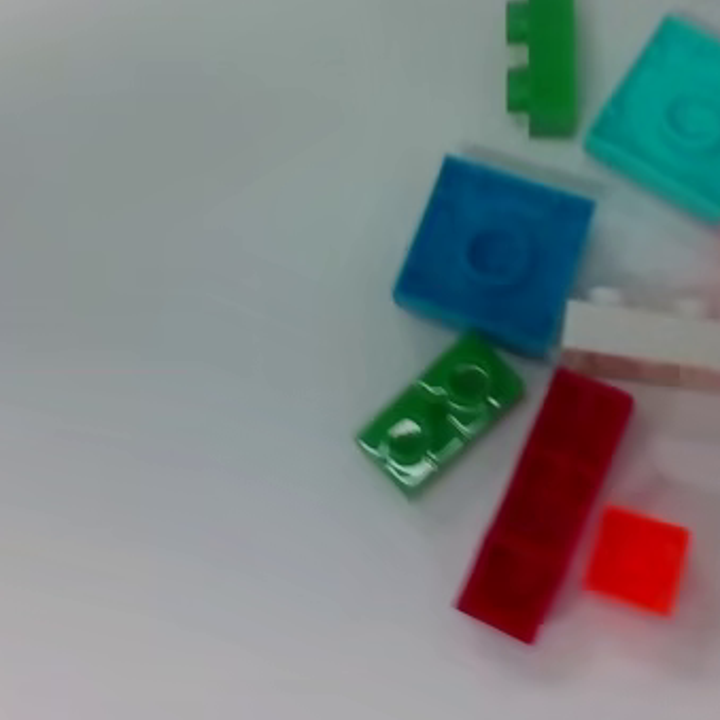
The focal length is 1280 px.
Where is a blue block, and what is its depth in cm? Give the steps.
Position in the image: (493, 251)
Opposite edges: (417, 226), (573, 283)
Size in the image = √((573 − 417)² + (283 − 226)²) = 166 px
Real size ≈ 3.2 cm
Distance from the camera = focal length × real size / size in the image = 1280 × 3.2 / 166 = 24.7 cm
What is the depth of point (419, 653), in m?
0.23
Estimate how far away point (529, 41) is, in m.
0.27
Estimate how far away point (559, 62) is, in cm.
26.3
